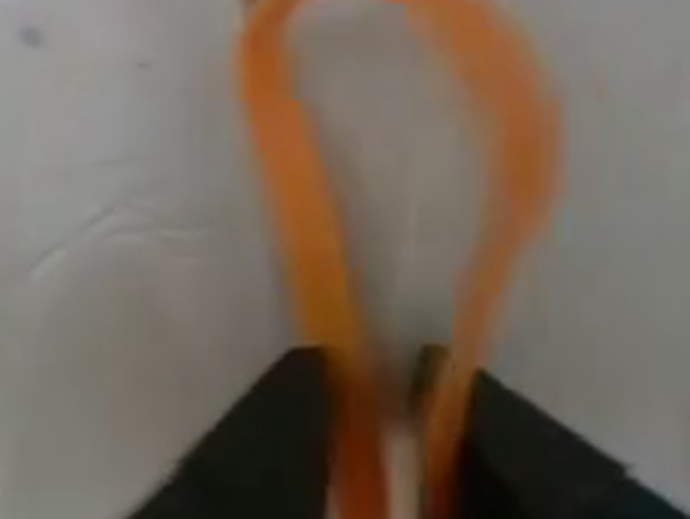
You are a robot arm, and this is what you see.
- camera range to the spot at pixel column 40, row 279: 84 mm
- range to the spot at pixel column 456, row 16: 81 mm
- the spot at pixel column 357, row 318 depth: 87 mm
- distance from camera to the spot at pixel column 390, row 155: 83 mm
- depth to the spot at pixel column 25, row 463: 88 mm
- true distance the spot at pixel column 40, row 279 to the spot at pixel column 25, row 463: 18 mm
